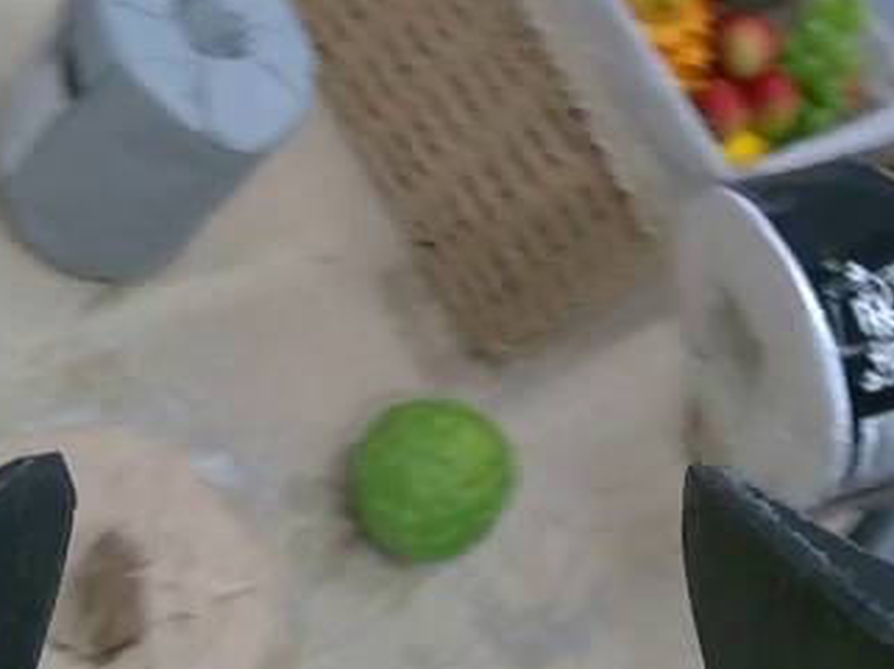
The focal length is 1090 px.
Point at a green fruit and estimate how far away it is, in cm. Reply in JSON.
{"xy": [433, 469], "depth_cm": 47.3}
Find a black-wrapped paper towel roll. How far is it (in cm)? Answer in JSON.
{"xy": [892, 327], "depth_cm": 28.1}
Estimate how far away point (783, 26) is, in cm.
67.4
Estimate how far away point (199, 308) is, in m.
0.509
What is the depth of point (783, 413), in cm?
30.3
